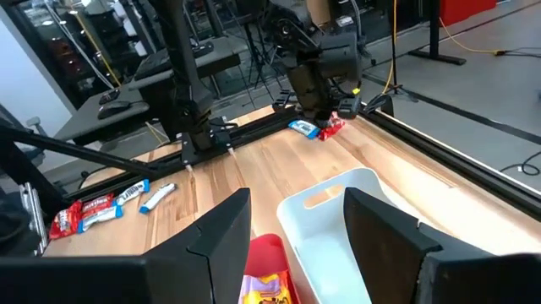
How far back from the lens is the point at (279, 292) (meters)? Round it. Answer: 0.30 m.
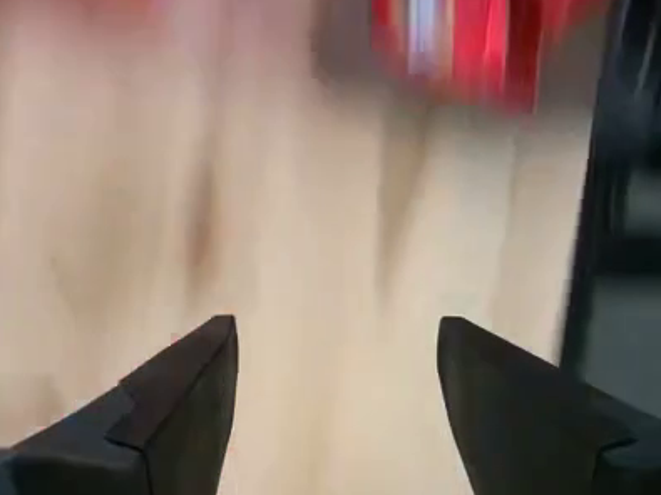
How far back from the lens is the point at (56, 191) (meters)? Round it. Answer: 0.23 m.
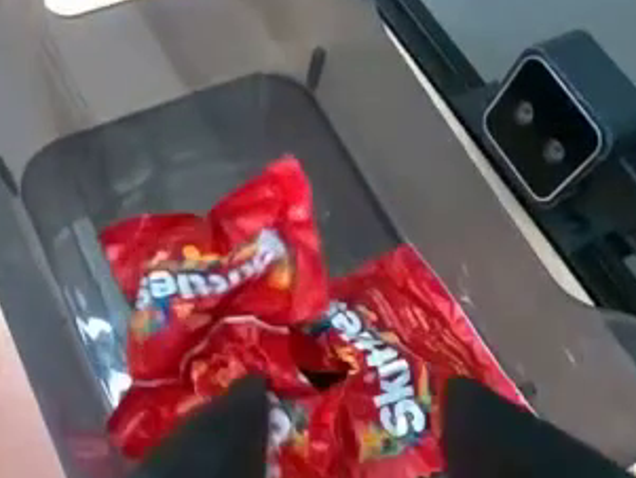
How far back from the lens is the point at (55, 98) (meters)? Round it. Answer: 0.25 m.
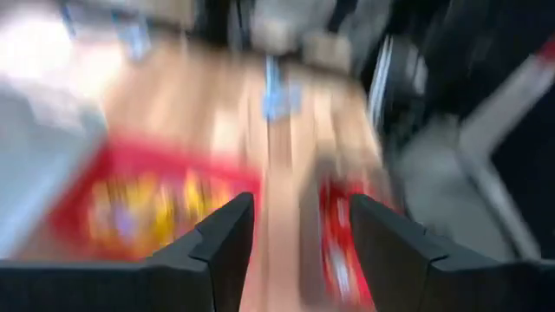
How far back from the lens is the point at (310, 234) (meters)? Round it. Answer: 0.35 m.
